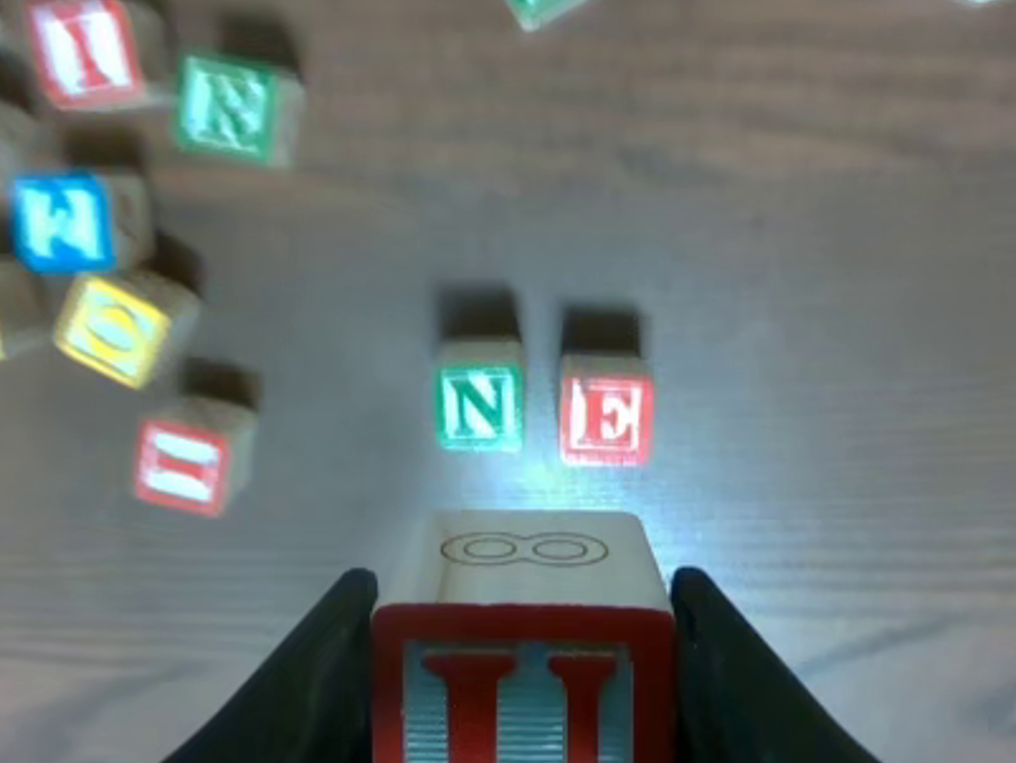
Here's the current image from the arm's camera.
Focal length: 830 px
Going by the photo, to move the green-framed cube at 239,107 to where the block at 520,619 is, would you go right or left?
Right.
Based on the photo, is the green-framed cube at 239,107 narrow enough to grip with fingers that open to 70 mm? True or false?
True.
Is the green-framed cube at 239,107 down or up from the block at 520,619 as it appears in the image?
Up.
